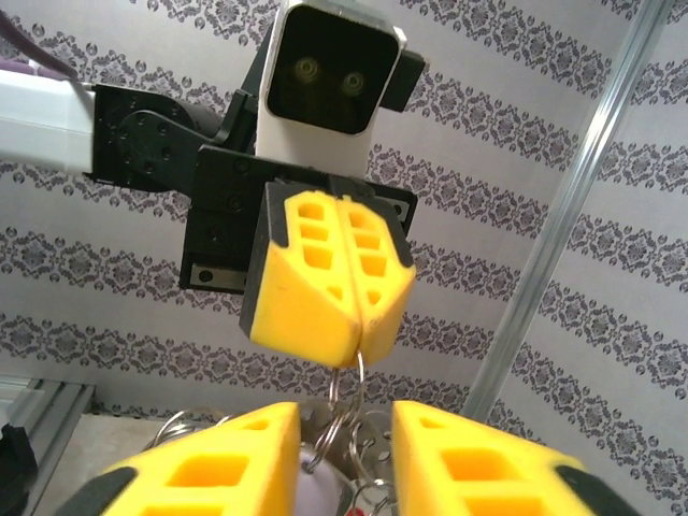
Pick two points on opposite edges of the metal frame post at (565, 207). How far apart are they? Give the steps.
Physical size ≈ 5.1 cm
Edges: (553, 202), (579, 213)
Apparent size = √((579 − 553)² + (213 − 202)²) = 28 px
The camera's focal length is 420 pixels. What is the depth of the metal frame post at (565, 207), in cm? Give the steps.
Depth = focal length × physical size ÷ apparent size = 420 × 5.1 ÷ 28 = 76.5 cm
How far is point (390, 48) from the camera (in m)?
0.155
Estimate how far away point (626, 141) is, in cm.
73.6
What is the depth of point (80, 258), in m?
0.619
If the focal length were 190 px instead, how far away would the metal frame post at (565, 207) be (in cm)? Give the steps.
Depth = focal length × physical size ÷ apparent size = 190 × 5.1 ÷ 28 = 34.6 cm
